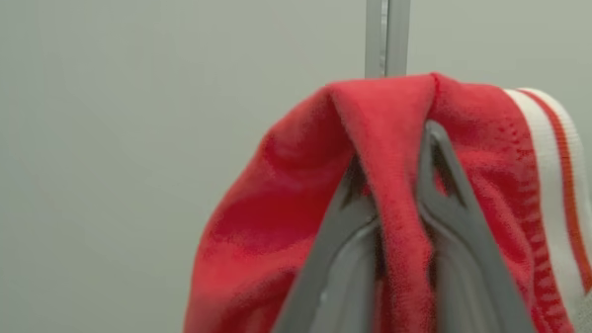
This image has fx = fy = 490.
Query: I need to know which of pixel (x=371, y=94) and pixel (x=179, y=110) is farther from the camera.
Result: pixel (x=179, y=110)
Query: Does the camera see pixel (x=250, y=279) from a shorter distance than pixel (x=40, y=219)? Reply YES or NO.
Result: YES
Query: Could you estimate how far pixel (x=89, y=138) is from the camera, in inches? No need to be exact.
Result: about 28 in
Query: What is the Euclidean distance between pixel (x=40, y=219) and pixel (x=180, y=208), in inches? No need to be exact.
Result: about 7 in
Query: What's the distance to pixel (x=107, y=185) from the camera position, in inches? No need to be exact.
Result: about 29 in
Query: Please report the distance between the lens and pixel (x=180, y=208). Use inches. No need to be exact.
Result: about 31 in
